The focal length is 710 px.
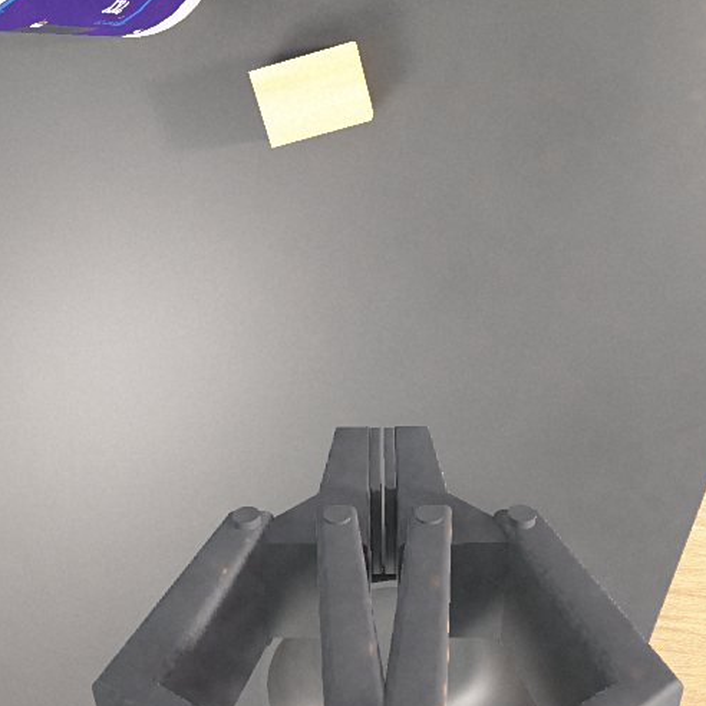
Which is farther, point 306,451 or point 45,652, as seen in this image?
point 45,652

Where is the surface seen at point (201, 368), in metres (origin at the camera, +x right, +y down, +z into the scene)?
(-0.058, 0.006, 0.270)

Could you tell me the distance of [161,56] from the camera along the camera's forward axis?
0.747 ft

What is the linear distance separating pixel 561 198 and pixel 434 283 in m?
0.05

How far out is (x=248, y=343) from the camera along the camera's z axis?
0.27 m

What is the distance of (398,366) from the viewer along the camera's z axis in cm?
26.7

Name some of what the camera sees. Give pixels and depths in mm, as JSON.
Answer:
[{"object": "block", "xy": [312, 93], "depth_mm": 206}]

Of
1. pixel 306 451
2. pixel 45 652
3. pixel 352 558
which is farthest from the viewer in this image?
pixel 45 652

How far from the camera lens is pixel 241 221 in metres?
0.25

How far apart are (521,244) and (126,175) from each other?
5.42 inches

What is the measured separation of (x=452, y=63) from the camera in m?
0.23

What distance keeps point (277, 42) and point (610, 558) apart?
24.0 centimetres

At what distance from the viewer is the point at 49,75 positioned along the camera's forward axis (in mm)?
231

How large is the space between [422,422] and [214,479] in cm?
8.9

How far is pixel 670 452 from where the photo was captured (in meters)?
0.28

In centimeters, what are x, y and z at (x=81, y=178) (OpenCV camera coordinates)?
(-9.3, -5.9, 24.4)

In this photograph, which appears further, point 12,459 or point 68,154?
point 12,459

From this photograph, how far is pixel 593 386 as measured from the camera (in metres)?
0.27
